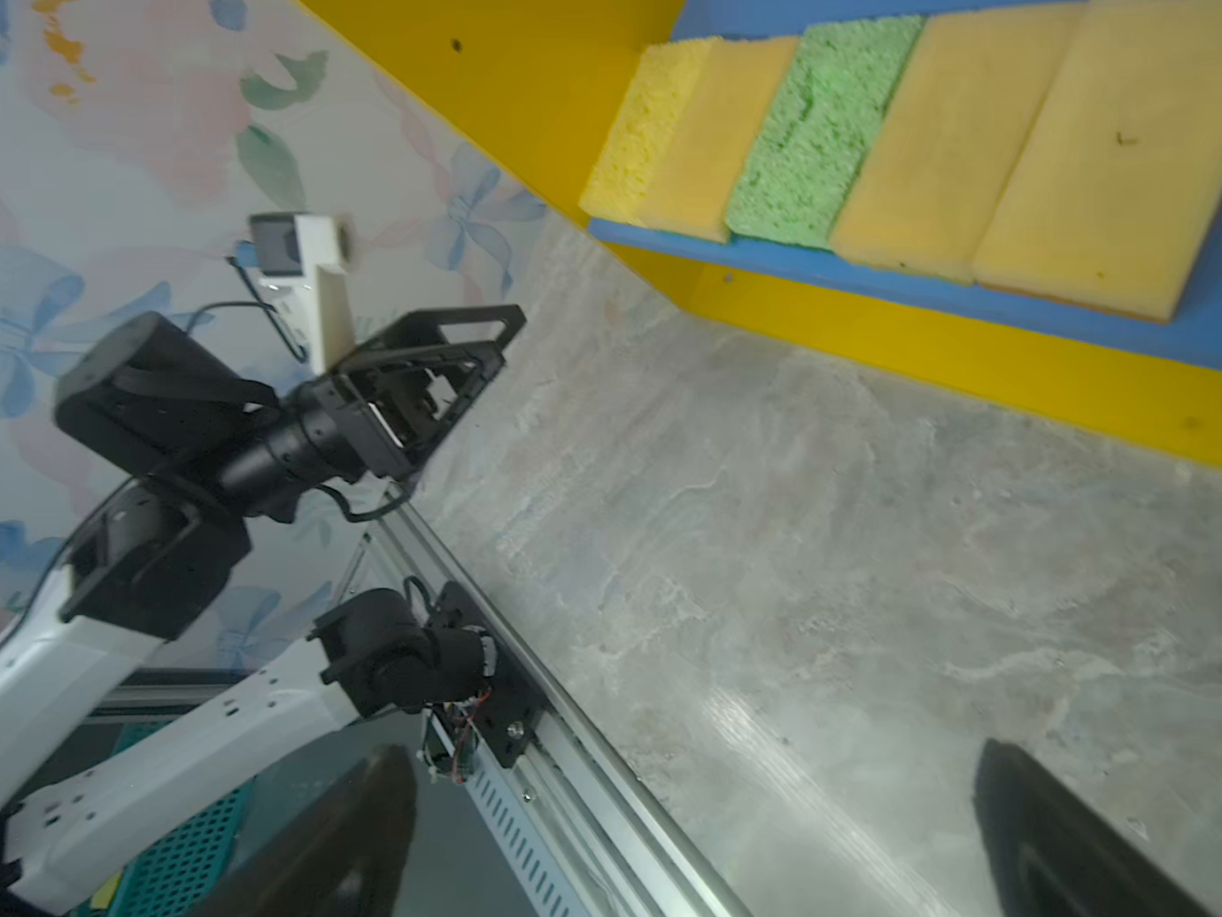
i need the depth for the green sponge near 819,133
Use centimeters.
31.2 centimeters
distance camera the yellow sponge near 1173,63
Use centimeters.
22.0 centimeters
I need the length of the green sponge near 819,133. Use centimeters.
11.9 centimeters
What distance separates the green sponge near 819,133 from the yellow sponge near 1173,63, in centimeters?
14.6 centimeters
